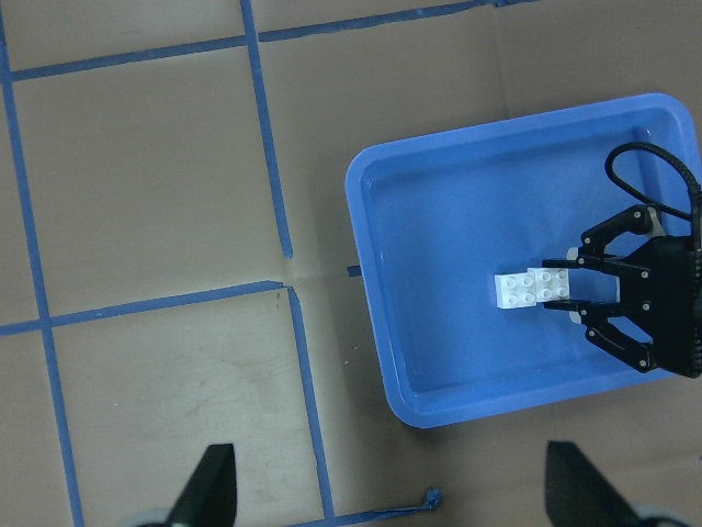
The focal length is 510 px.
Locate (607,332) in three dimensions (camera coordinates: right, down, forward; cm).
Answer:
(20.3, 5.6, 40.9)

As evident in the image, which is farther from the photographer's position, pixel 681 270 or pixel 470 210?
pixel 470 210

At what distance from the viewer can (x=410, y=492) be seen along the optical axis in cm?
49.9

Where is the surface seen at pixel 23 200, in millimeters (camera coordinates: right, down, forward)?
(-321, -60, 489)

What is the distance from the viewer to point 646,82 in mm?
507

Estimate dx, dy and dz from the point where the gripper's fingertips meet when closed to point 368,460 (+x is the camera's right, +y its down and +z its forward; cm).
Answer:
(0.0, 13.6, 33.7)

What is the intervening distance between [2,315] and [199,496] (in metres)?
0.481

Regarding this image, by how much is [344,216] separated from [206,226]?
13.5cm

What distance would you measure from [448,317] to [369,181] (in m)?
0.154

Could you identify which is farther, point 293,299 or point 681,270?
point 293,299

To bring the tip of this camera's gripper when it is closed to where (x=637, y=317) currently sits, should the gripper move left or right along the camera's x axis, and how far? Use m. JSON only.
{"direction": "right", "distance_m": 0.202}

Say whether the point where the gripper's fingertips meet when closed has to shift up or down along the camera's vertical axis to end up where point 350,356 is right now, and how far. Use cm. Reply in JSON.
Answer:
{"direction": "down", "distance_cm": 3.3}

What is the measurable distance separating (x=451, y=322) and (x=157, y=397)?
0.296m

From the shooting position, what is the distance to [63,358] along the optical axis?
0.489m

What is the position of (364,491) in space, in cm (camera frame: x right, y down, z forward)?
(0.9, 22.4, 49.7)

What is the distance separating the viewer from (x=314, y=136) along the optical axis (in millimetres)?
497

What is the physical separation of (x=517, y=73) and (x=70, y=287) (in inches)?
19.08

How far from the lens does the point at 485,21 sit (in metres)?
0.503

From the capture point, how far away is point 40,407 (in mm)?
488

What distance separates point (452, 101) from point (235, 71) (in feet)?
0.706

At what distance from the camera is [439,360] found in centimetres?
50.0

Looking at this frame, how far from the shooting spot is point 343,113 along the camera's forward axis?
49.8 centimetres

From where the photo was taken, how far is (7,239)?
0.488 m

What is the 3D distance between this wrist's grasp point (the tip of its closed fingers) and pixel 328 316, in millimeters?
339

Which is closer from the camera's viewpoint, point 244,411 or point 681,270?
point 681,270
